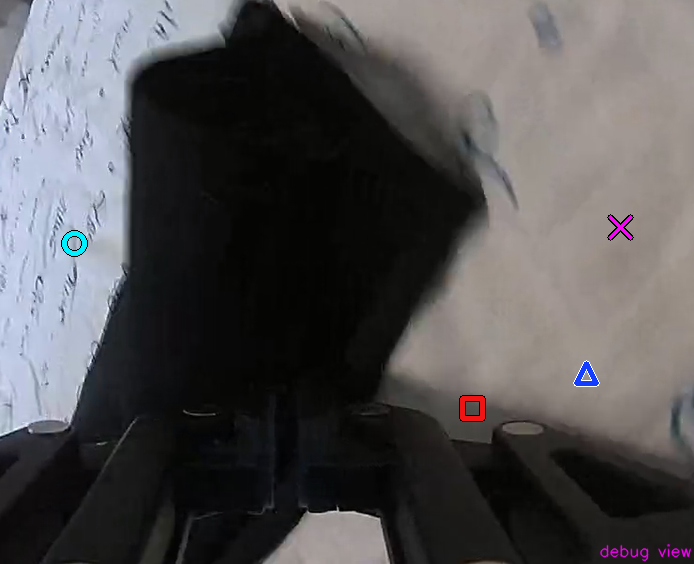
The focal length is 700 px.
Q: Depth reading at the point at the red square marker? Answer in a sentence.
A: The point at the red square marker is at a depth of 0.118 m.
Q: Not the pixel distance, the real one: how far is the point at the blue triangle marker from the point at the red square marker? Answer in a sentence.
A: The straight-line distance between the point at the blue triangle marker and the point at the red square marker is 0.023 m.
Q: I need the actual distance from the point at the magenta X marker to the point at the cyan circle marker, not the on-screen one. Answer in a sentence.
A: The direct distance between the point at the magenta X marker and the point at the cyan circle marker works out to 0.307 m.
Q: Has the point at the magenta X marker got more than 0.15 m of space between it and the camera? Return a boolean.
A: false
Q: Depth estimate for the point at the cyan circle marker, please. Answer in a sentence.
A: Relative to the camera, the point at the cyan circle marker sits at a depth of 0.345 m.
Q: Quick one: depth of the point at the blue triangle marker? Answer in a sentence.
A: Relative to the camera, the point at the blue triangle marker sits at a depth of 0.101 m.
